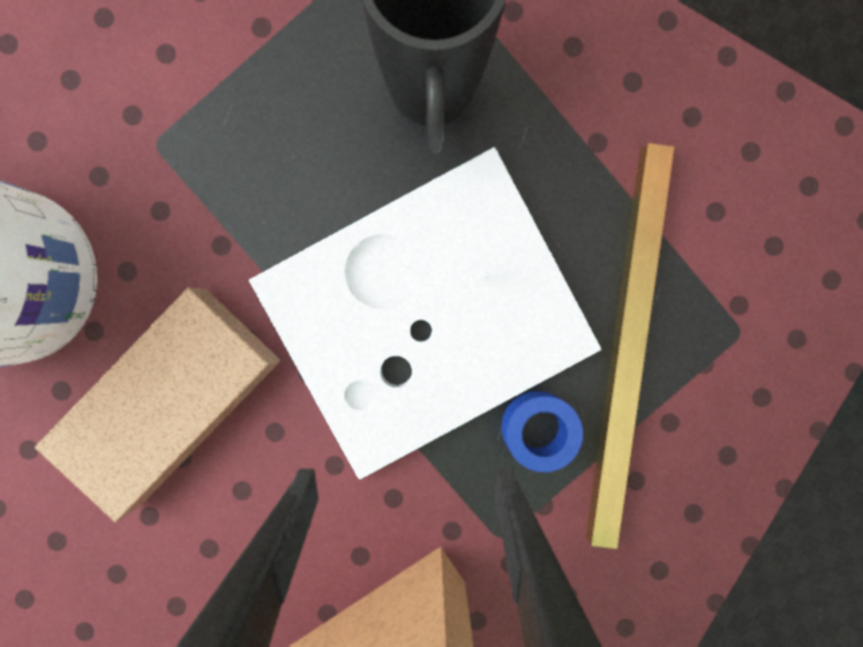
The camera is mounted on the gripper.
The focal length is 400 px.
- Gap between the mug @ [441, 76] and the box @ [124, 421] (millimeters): 174
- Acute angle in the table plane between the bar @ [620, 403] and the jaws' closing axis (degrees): 83
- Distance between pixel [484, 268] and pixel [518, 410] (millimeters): 101
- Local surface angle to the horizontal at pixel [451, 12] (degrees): 84
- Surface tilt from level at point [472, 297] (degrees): 0
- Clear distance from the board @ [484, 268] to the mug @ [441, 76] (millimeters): 18
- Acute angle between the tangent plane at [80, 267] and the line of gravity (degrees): 4
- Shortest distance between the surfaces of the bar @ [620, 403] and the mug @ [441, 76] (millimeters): 126
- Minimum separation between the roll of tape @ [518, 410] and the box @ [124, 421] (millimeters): 169
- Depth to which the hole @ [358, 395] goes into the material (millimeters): 7
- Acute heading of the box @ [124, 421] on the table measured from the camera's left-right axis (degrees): 46
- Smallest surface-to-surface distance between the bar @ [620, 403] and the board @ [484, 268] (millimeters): 14
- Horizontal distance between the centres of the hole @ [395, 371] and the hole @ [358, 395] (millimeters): 31
